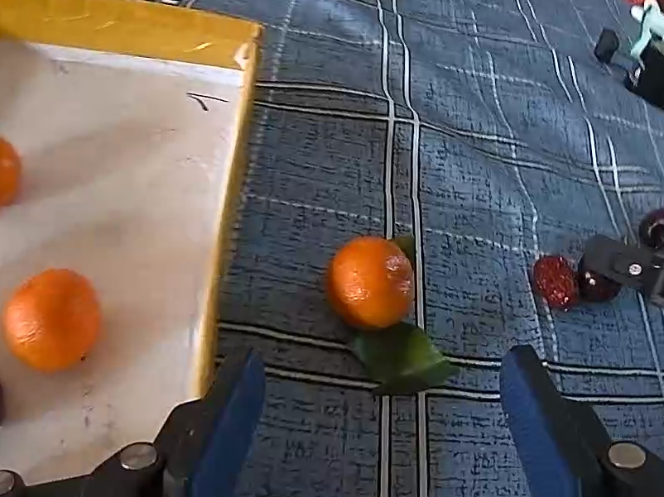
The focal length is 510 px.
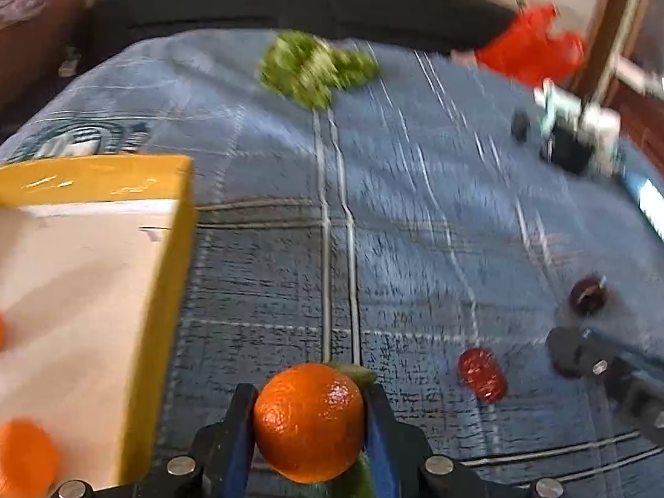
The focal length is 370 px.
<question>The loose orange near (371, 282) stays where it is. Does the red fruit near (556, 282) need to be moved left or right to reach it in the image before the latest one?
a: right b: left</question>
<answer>b</answer>
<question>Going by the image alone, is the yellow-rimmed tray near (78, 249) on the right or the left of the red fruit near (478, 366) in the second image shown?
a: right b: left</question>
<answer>b</answer>
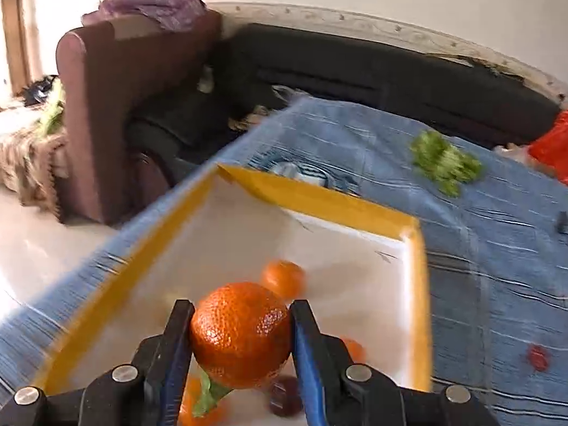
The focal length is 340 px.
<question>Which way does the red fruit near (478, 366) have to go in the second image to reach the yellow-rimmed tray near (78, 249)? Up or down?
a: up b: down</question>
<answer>a</answer>
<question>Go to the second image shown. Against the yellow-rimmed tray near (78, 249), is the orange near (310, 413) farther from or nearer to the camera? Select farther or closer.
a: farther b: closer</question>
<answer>b</answer>
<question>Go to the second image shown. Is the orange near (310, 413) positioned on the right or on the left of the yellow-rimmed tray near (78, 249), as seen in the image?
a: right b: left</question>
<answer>a</answer>
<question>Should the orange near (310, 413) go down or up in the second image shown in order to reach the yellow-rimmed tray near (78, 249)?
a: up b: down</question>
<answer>a</answer>
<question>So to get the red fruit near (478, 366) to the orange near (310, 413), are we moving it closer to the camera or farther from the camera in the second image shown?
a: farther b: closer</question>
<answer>b</answer>
